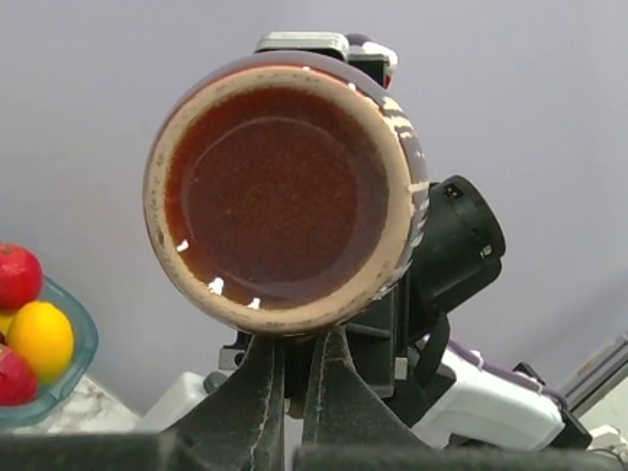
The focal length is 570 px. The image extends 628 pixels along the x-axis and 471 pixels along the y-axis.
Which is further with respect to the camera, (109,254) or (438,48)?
(109,254)

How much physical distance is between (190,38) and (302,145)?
65.1 centimetres

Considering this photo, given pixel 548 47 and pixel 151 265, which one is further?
pixel 151 265

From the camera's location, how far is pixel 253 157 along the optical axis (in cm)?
10.6

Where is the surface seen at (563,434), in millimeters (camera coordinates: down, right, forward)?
(171, 214, 471)

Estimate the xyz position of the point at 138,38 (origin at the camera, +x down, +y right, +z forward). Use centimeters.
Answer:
(-23.9, -21.3, 70.8)

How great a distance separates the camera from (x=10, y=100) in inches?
29.03

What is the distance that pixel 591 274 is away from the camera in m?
0.729

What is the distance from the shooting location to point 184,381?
618 millimetres

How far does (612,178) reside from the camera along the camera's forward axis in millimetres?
695

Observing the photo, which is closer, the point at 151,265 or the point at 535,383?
the point at 535,383

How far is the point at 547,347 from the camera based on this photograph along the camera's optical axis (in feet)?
2.487

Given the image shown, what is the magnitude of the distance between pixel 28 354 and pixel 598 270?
2.269 feet

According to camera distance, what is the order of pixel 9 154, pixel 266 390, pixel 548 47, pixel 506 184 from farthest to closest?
pixel 9 154 → pixel 506 184 → pixel 548 47 → pixel 266 390

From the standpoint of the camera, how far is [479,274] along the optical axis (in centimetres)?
33.2

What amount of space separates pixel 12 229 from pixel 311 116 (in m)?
0.789

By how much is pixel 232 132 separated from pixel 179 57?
2.136 feet

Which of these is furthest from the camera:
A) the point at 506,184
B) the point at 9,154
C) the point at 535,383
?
the point at 9,154

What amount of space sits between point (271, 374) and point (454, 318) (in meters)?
0.684

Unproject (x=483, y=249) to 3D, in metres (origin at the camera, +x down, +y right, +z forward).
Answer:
(0.008, 0.093, 0.310)

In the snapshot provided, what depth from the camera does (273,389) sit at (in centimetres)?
9.8

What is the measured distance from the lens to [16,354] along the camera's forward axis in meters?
0.577

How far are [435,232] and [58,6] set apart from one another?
2.010 feet
